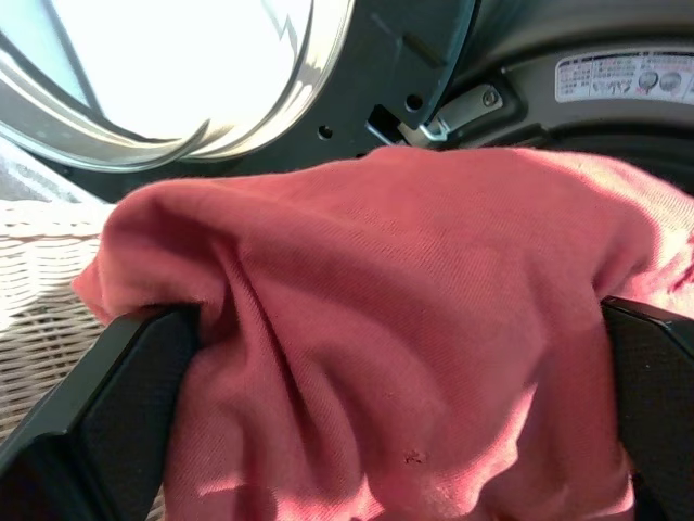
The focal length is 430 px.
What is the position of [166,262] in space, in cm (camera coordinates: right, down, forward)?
(-3.7, -0.1, 8.7)

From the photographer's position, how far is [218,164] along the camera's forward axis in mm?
320

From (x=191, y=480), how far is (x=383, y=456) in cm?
3.8

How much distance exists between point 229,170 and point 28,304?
0.16 meters

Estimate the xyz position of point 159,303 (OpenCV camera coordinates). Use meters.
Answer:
(-0.039, 0.008, 0.090)

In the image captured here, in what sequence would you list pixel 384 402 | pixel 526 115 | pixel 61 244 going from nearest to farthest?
pixel 384 402
pixel 61 244
pixel 526 115

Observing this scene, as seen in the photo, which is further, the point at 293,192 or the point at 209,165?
the point at 209,165

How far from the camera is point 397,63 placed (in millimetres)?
241

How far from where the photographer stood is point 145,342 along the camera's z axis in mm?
78

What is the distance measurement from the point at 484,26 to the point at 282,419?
26.7cm

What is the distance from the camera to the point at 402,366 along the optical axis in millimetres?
84

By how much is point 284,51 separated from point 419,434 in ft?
0.74

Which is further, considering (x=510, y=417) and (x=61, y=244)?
(x=61, y=244)

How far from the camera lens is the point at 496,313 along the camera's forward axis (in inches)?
3.31

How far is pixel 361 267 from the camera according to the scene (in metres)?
0.08

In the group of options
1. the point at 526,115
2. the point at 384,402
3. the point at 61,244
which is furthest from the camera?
the point at 526,115

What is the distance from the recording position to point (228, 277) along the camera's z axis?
88 mm

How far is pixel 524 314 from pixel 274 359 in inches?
2.03

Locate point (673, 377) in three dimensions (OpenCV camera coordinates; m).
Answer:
(0.058, 0.019, 0.074)

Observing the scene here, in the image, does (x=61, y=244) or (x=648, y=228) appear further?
(x=61, y=244)

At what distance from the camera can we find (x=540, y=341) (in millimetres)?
88

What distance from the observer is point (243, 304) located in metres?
0.09
